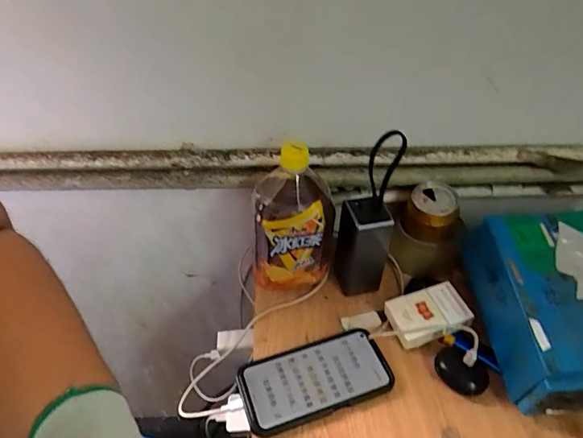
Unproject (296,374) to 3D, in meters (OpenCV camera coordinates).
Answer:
(0.006, 0.174, 0.502)

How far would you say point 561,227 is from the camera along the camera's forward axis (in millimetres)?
509

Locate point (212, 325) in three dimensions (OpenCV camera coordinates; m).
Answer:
(-0.155, 0.208, 0.878)

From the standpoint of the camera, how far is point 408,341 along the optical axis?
523 mm

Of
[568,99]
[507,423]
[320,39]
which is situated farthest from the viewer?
[568,99]

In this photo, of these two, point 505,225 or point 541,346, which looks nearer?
point 541,346

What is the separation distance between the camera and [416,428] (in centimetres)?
46.8

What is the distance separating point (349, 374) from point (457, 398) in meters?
0.119

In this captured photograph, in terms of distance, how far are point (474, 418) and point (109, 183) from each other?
1.653ft

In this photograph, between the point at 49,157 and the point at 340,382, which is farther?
the point at 49,157

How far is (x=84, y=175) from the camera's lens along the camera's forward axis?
0.563 metres

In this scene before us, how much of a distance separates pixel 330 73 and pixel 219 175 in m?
0.195

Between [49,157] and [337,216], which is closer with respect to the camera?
[49,157]

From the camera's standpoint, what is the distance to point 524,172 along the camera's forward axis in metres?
0.600

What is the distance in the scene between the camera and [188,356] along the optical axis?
950 mm

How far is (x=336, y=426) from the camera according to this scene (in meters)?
0.469

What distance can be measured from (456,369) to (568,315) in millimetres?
128

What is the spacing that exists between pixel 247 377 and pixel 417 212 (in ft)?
0.952

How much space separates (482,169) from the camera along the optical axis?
0.596m

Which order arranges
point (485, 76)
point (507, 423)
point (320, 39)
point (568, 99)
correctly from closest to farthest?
1. point (320, 39)
2. point (507, 423)
3. point (485, 76)
4. point (568, 99)

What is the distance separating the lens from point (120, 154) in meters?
0.554

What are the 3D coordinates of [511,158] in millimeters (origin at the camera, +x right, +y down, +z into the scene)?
(285, -79, 583)

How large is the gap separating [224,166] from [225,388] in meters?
0.292
